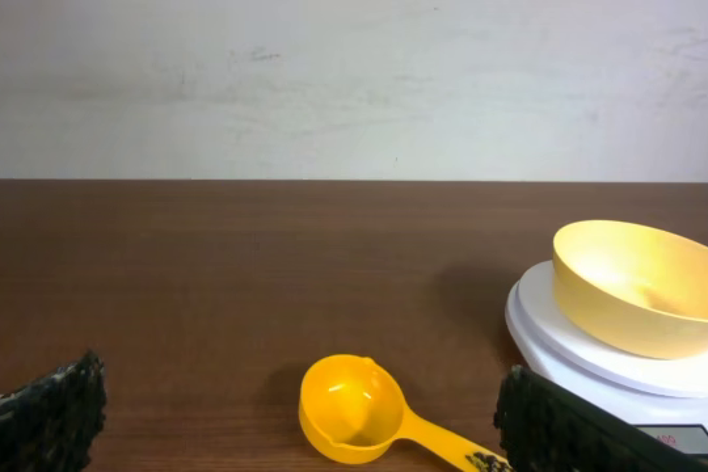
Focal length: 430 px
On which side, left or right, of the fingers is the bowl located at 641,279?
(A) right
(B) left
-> (A)
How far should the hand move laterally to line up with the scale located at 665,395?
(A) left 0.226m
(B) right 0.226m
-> (B)
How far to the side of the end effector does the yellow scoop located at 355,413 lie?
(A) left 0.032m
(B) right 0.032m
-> (B)
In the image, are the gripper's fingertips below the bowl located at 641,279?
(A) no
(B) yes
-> (B)
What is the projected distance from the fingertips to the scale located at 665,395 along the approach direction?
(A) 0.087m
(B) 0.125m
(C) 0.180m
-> (B)
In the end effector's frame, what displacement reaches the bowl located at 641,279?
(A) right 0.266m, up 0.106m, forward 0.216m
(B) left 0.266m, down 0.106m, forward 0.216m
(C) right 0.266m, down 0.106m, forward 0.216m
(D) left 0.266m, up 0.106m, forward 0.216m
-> (C)
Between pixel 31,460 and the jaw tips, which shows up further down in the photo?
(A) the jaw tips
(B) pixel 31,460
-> (B)
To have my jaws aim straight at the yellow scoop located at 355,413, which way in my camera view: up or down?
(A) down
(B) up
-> (A)
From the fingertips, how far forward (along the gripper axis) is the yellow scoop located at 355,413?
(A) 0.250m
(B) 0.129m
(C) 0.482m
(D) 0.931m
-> (B)
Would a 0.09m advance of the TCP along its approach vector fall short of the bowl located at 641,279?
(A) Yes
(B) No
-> (A)
